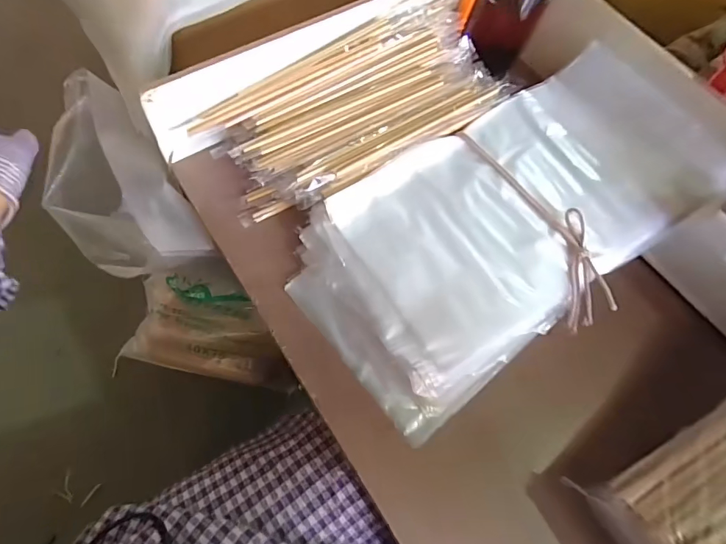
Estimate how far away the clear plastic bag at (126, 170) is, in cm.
50.7
